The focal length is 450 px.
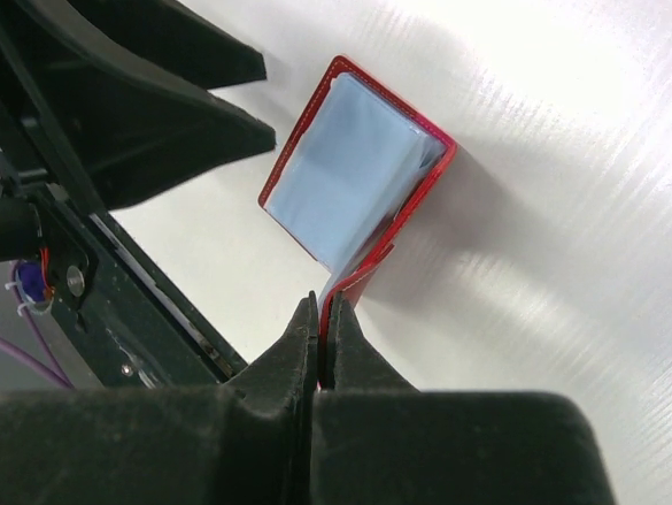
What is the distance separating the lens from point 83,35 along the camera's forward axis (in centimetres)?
14.1

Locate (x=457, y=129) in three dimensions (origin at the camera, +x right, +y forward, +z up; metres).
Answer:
(0.059, 0.216, 0.060)

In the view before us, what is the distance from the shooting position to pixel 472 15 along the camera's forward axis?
0.672 ft

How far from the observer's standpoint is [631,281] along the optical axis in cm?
18.5

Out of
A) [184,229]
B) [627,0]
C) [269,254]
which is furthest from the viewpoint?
[184,229]

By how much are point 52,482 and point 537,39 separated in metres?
0.221

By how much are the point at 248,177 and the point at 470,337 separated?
0.170 metres

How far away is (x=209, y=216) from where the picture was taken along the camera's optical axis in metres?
0.325

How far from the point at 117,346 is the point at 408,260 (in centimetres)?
30.8

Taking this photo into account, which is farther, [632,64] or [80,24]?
[632,64]

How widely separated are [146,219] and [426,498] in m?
0.376

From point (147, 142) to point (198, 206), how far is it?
153mm

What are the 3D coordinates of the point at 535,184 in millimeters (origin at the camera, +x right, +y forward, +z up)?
(90, 200, 31)

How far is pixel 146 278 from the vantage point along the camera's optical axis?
1.262 ft

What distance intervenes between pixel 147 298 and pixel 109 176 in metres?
0.227

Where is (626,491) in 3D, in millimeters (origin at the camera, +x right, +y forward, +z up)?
(131, 198, -108)

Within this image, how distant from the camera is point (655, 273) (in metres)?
0.180

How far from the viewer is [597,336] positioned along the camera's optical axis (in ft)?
0.641

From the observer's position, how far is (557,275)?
0.660ft

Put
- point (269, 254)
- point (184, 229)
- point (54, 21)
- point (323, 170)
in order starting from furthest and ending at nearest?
point (184, 229), point (269, 254), point (323, 170), point (54, 21)

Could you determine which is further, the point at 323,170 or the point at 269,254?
the point at 269,254

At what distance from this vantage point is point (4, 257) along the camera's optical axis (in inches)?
16.99
